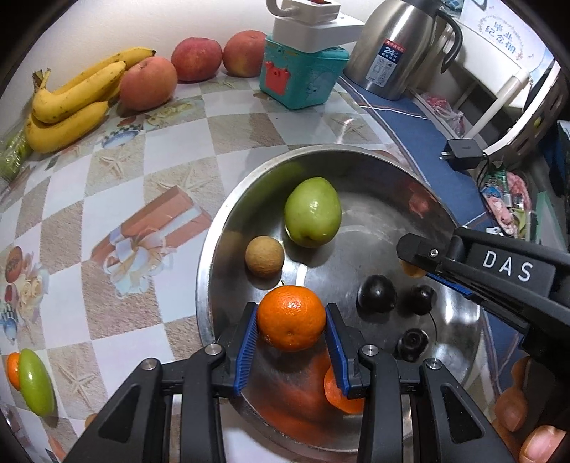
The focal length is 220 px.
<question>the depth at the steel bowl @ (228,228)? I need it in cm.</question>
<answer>11.7 centimeters</answer>
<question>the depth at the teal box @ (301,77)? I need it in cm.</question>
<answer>17.3 centimeters</answer>
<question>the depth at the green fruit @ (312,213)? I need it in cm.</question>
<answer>13.2 centimeters</answer>
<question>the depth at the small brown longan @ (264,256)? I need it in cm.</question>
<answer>12.7 centimeters</answer>
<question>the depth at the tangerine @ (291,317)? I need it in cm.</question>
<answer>9.8 centimeters</answer>
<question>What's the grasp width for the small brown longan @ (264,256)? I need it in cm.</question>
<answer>2.4 centimeters</answer>
